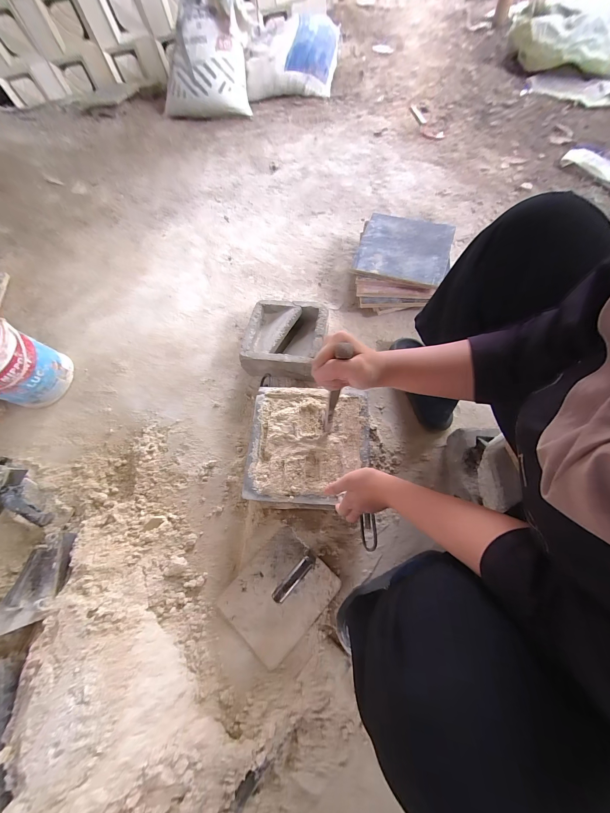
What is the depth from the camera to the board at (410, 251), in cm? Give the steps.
Edge pixels: (359, 243), (449, 258)
Actual size parallel to the image plane ≈ 26.7 cm
Apparent size = √((449 − 359)² + (258 − 243)²) = 91 px
Focal length ≈ 280 px
Distance from the camera = focal length × actual size ÷ apparent size = 280 × 26.7 ÷ 91 = 82.2 cm
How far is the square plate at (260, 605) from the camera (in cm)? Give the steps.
Edge pixels: (318, 558), (242, 639)
Actual size parallel to the image plane ≈ 21.7 cm
Apparent size = √((318 − 242)² + (639 − 558)²) = 111 px
Distance from the camera = focal length × actual size ÷ apparent size = 280 × 21.7 ÷ 111 = 54.7 cm
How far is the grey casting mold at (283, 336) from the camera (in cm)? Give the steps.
Edge pixels: (242, 341), (322, 341)
Actual size parallel to the image plane ≈ 21.6 cm
Apparent size = 322 − 242 = 80 px
Distance from the camera = focal length × actual size ÷ apparent size = 280 × 21.6 ÷ 80 = 75.6 cm
